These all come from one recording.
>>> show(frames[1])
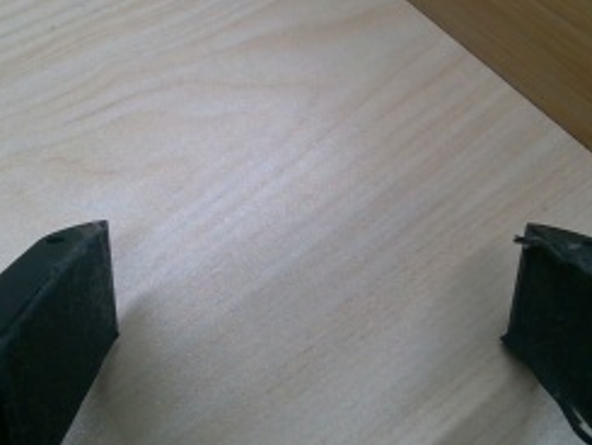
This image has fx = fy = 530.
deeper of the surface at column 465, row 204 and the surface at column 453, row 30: the surface at column 453, row 30
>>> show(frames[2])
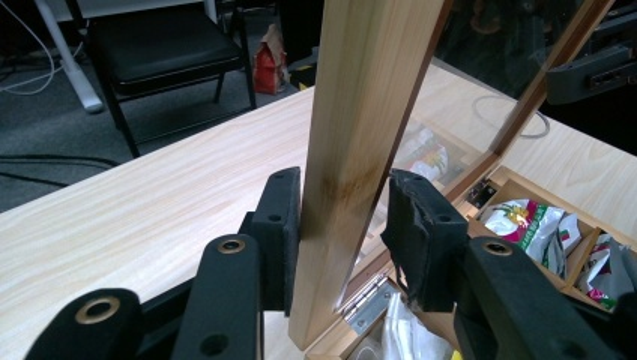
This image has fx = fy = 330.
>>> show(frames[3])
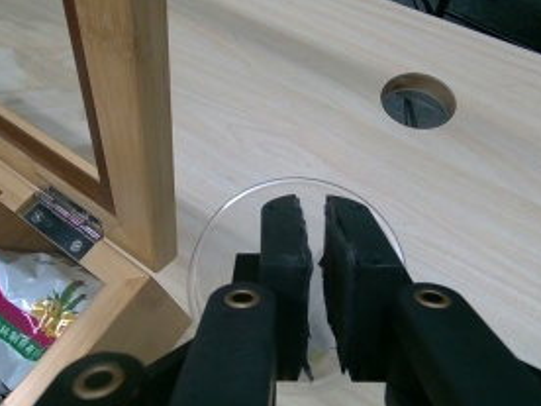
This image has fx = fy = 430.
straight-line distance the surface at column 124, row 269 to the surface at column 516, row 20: 138.3cm
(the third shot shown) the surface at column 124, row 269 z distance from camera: 16.0cm
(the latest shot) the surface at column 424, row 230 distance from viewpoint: 24.2cm
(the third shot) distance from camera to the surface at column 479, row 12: 121.1cm
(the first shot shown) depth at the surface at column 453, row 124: 12.9cm
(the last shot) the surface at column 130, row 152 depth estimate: 12.3cm
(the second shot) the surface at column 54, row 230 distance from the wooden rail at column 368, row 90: 32.5cm
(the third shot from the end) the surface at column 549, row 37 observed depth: 12.0cm
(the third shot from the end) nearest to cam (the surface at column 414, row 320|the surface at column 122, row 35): the surface at column 414, row 320
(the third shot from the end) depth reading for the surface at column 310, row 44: 14.0cm
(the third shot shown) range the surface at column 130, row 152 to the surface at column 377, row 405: 16.3cm
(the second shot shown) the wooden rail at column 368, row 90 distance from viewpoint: 6.9cm
